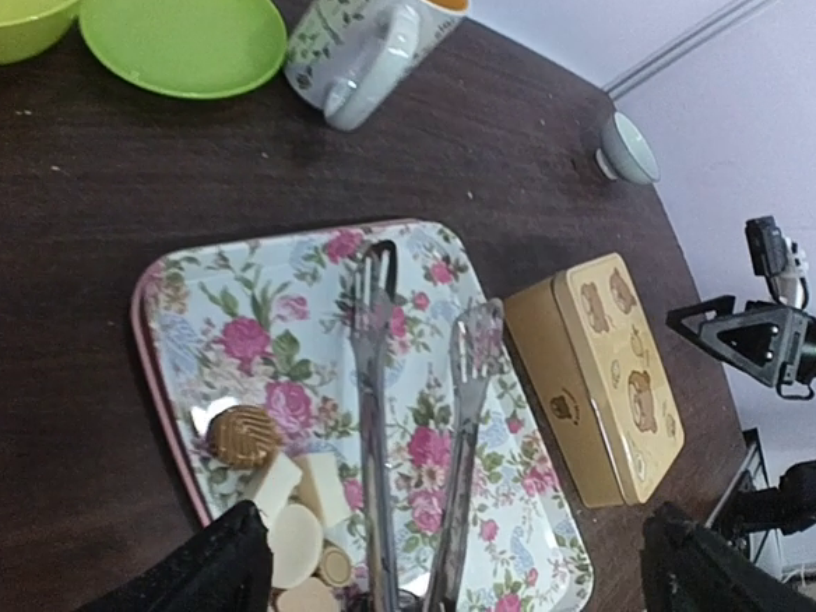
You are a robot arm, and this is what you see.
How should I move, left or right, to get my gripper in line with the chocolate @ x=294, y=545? left
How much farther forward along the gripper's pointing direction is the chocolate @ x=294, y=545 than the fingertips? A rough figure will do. about 5 centimeters
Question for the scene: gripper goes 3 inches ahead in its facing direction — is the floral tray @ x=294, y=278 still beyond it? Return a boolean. true
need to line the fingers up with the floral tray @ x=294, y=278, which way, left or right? left
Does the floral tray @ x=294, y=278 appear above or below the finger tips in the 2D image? above
